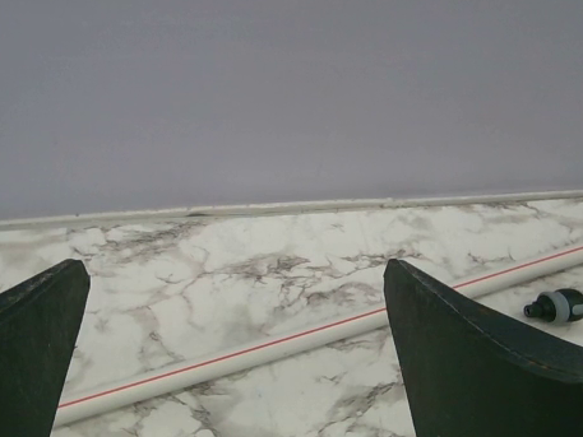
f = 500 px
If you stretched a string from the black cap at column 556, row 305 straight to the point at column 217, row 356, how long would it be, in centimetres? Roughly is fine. roughly 38 cm
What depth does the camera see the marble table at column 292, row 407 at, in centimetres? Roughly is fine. roughly 51 cm
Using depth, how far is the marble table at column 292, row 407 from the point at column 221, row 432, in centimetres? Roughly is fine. roughly 8 cm
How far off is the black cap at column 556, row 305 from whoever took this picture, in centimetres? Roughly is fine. roughly 57 cm
